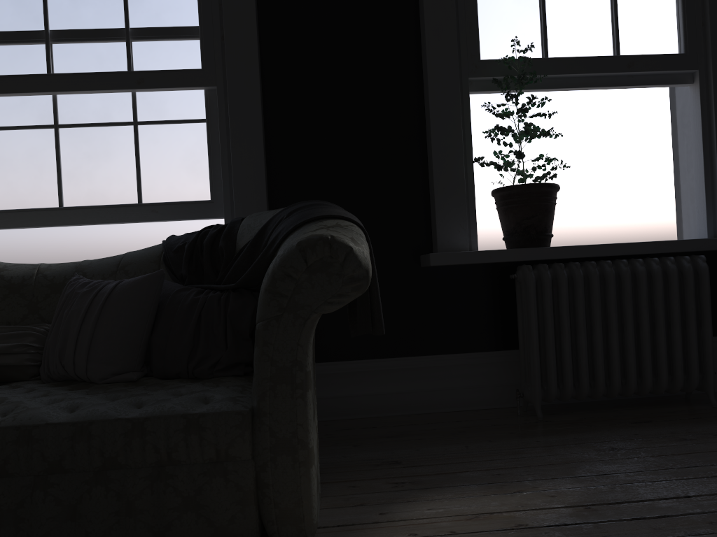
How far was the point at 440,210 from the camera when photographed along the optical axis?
11.4ft

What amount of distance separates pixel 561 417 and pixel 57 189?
3004 mm

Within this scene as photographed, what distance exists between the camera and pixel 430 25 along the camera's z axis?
3.47 metres

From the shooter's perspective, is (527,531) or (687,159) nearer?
(527,531)

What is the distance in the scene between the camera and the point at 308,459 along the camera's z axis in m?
1.90

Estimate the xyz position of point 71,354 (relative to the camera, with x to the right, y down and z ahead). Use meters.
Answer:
(-1.11, 0.28, 2.41)

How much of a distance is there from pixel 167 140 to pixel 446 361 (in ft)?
6.62

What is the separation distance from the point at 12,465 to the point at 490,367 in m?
2.52

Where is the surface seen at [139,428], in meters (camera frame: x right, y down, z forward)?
(-0.66, 0.45, 1.87)

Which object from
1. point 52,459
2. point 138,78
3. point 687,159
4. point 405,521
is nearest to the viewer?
point 52,459

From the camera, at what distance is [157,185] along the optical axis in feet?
11.4

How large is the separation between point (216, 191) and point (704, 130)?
9.31ft

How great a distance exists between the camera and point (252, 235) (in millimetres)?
2635

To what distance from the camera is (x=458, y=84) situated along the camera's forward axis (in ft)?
11.4

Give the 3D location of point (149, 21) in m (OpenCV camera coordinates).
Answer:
(-1.15, -1.43, 3.41)

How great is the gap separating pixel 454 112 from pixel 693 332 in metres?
1.76

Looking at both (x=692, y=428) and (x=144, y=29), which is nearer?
(x=692, y=428)

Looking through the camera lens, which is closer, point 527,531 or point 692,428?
point 527,531

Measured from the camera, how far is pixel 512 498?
217cm

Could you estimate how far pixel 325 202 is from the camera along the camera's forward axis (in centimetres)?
257

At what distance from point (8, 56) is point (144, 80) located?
74 centimetres

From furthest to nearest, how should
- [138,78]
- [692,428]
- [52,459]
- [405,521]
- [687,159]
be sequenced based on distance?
[687,159], [138,78], [692,428], [405,521], [52,459]

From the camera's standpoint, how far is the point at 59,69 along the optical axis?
3.38m
